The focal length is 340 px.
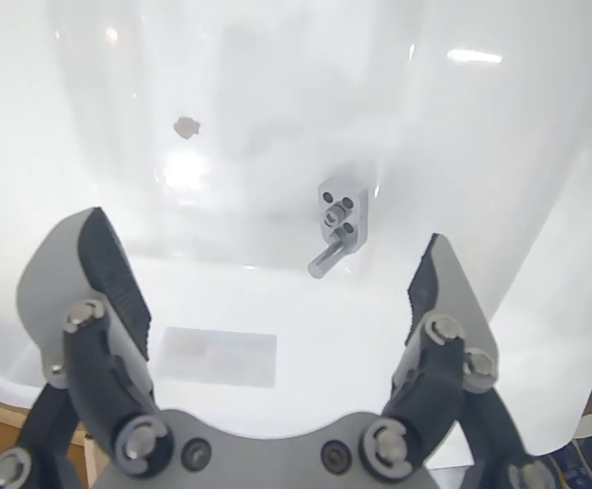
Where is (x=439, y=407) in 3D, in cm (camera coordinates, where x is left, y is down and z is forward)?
(-3.0, 3.5, 7.6)

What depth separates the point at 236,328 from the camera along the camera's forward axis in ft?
0.81

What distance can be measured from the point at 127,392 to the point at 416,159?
0.545 ft

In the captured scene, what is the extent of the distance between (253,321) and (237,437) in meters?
0.18

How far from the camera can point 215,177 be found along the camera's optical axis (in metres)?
0.18

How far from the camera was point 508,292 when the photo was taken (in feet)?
0.77

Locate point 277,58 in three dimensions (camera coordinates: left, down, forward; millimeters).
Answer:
(8, -86, 148)

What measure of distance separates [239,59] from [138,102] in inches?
2.21

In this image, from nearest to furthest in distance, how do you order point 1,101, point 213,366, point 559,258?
point 1,101 → point 559,258 → point 213,366

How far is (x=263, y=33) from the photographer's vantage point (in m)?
0.14

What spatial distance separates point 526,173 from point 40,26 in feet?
0.83

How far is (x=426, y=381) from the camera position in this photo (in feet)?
0.26

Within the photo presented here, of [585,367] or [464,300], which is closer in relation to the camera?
[464,300]

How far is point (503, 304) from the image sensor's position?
241mm

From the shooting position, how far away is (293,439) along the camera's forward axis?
0.06 meters

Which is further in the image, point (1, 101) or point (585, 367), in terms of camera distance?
point (585, 367)

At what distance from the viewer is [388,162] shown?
7.06 inches
